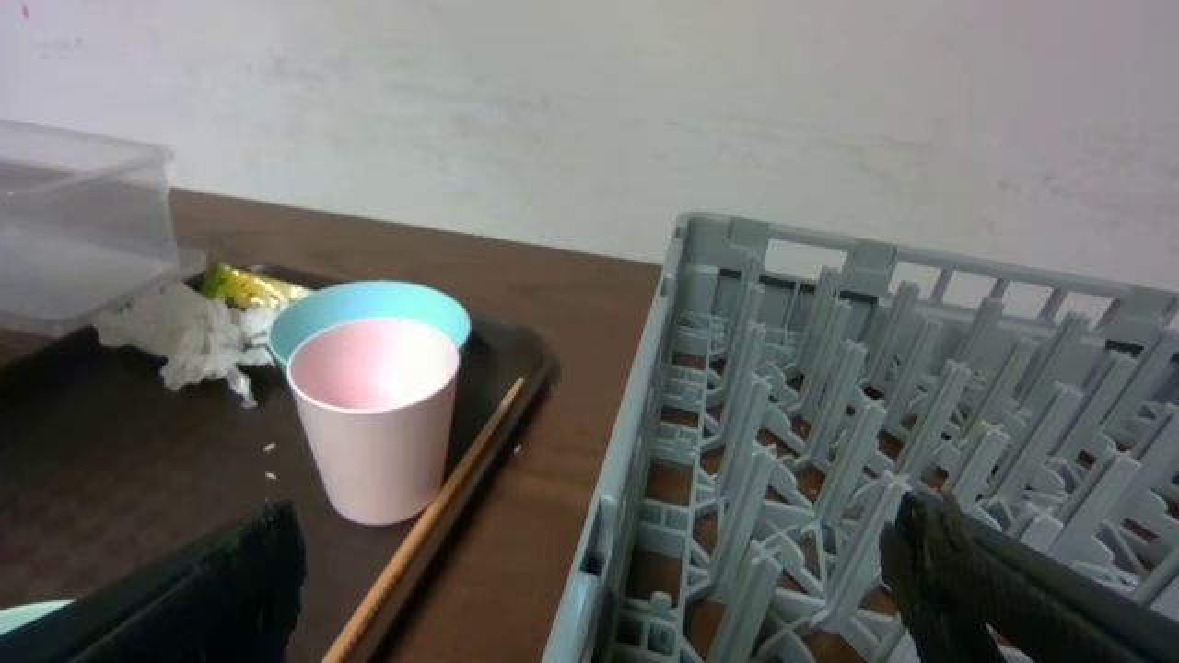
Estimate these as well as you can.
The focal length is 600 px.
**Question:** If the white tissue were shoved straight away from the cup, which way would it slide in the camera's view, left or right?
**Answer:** Left

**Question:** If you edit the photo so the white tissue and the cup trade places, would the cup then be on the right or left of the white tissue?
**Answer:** Left

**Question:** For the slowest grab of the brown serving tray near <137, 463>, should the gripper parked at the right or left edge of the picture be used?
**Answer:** Right

